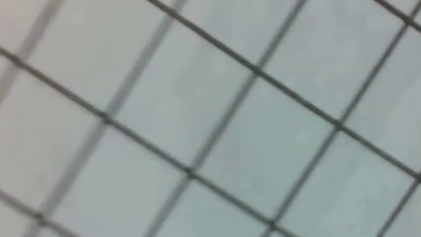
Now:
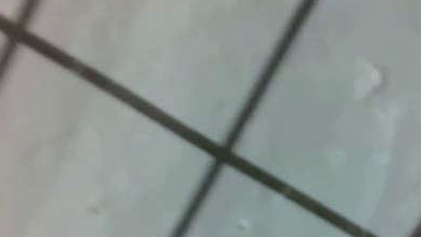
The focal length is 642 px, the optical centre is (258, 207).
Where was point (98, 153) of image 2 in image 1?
[364, 176]
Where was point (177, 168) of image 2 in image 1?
[397, 184]
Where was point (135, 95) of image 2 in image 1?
[382, 152]
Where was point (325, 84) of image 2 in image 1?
out of view
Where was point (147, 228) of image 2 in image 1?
[382, 210]
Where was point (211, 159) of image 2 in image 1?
[413, 180]
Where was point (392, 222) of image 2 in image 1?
out of view
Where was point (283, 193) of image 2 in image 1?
out of view
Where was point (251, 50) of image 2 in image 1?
out of view
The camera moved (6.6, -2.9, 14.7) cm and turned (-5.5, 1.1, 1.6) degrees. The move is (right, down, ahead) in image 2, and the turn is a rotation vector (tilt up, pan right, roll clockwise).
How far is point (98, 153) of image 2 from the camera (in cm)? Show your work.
In image 1: (364, 176)
Lens distortion: small
Corrected for the turn = (364, 176) rotated by (5.5, -1.1, -1.6) degrees = (351, 111)
Disparity in x = 351 - 98 = 253 px
Pixels from centre = 351 - 258 = 93 px
Depth = (focal length * move right - pixels from centre * move ahead) / disparity = (642 * 6.6 - 93 * 14.7) / 253 = (4237.2 - 1367.1) / 253 = 2870.1 / 253 = 11.3 cm
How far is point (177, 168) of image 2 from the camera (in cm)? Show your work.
In image 1: (397, 184)
Lens distortion: small
Corrected for the turn = (397, 184) rotated by (5.5, -1.1, -1.6) degrees = (384, 118)
Disparity in x = 384 - 177 = 207 px
Pixels from centre = 384 - 258 = 126 px
Depth = (focal length * move right - pixels from centre * move ahead) / disparity = (642 * 6.6 - 126 * 14.7) / 207 = (4237.2 - 1852.2) / 207 = 2385 / 207 = 11.5 cm
